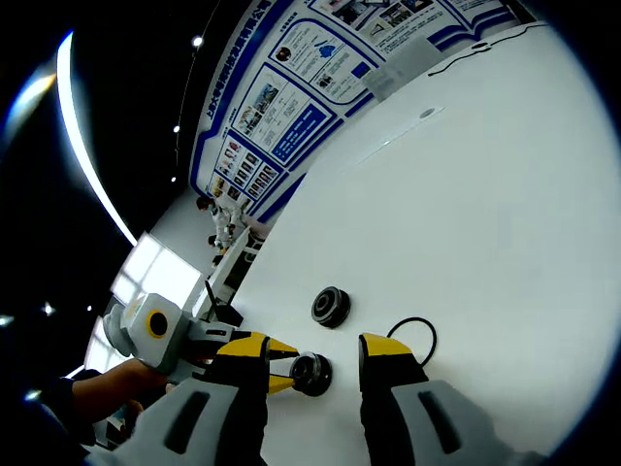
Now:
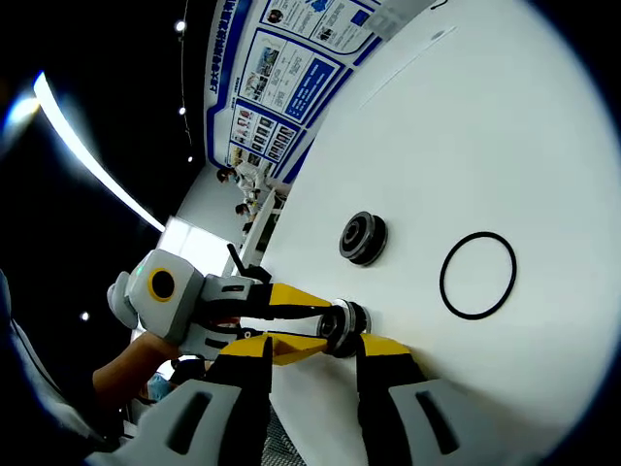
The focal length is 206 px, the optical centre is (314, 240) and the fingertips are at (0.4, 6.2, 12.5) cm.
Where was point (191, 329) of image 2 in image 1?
[179, 363]
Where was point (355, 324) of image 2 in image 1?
[320, 370]
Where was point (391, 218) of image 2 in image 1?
[354, 292]
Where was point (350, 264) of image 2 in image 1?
[320, 326]
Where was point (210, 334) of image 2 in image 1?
[196, 369]
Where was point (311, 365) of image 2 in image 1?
[284, 401]
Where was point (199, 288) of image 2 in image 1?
[186, 329]
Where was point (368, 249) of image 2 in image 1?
[334, 317]
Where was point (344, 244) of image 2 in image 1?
[316, 310]
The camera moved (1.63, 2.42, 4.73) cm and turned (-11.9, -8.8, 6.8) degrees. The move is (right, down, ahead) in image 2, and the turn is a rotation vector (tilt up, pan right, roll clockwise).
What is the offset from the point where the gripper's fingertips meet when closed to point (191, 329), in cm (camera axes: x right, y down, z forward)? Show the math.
In image 1: (179, 363)
Lens distortion: too large to triangulate
Estimated depth ≈ 13.6 cm
Right of the camera ≈ -10.1 cm
Down from the camera ≈ 7.4 cm
From the fingertips = (right, down, depth) − fingertips = (-10.1, 7.4, 13.6) − (0.4, 6.2, 12.5) = (-10.5, 1.2, 1.1) cm
Between the fingers? no
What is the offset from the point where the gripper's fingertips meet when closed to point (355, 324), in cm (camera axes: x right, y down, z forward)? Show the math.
In image 1: (320, 370)
Lens distortion: too large to triangulate
Estimated depth ≈ 12.1 cm
Right of the camera ≈ 2.6 cm
Down from the camera ≈ 5.4 cm
From the fingertips = (right, down, depth) − fingertips = (2.6, 5.4, 12.1) − (0.4, 6.2, 12.5) = (2.2, -0.8, -0.4) cm
Between the fingers? maybe
